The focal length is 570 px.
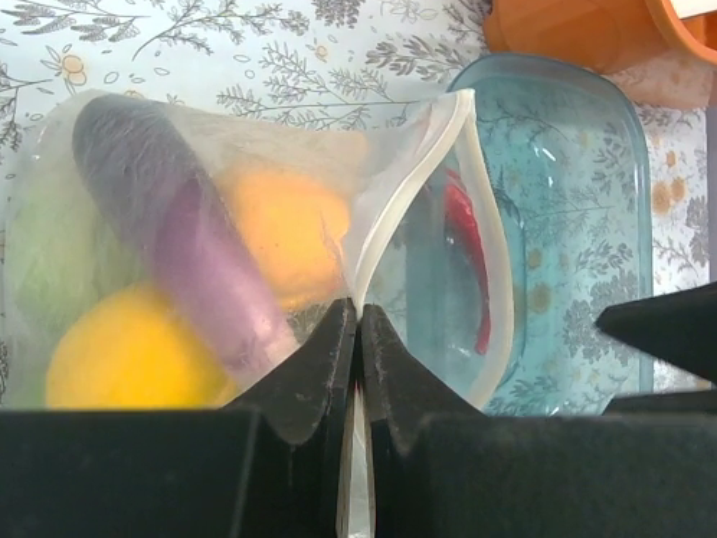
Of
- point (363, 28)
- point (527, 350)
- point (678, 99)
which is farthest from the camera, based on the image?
point (678, 99)

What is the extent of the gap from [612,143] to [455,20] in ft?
0.792

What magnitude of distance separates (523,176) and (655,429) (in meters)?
0.522

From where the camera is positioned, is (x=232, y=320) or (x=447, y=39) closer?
(x=232, y=320)

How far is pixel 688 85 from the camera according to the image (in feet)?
1.651

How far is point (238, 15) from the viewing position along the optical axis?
1.234 ft

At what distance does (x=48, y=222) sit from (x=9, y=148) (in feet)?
0.179

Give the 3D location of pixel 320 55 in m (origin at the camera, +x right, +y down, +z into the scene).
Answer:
(-0.028, -0.158, 0.410)

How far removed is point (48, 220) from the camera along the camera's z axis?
29.3cm

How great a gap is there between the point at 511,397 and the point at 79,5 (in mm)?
457

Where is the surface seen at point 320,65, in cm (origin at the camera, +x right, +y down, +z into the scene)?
(-2.8, -15.0, 41.0)

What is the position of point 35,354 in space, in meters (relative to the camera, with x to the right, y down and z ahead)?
(-0.172, 0.045, 0.301)

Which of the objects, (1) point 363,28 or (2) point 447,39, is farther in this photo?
(2) point 447,39

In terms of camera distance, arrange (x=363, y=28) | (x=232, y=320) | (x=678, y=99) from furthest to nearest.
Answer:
(x=678, y=99) > (x=363, y=28) > (x=232, y=320)

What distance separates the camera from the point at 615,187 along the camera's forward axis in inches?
23.86

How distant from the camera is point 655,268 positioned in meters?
0.654

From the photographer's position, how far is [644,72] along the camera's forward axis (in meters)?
0.457

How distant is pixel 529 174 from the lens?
53.2 centimetres

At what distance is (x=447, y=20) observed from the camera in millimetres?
475

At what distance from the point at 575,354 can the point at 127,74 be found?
47.7cm

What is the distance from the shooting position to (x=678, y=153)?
67.8 centimetres

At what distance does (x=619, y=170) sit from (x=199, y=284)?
0.537m

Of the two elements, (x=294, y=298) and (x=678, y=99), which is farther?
(x=678, y=99)
